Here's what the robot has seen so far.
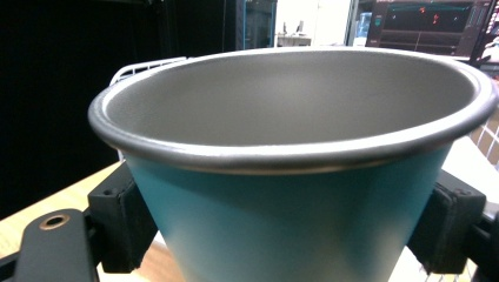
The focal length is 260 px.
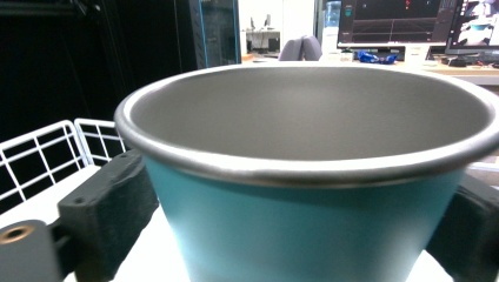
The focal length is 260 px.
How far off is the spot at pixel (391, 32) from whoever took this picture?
The spot at pixel (391, 32) sits about 157.5 centimeters away.
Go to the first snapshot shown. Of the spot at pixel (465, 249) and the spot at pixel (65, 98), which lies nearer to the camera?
Pretty sure it's the spot at pixel (465, 249).
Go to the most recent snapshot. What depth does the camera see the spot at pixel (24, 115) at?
Around 97.3 centimeters.
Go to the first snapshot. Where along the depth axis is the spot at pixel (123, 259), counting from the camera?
Close to 7.6 centimeters.
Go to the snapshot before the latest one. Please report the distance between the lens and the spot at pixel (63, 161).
Estimated at 117.1 centimeters.
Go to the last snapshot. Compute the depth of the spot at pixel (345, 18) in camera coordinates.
It's about 161.4 centimeters away.
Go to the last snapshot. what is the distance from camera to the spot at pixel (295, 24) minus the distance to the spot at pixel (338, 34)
251.7 centimeters farther.
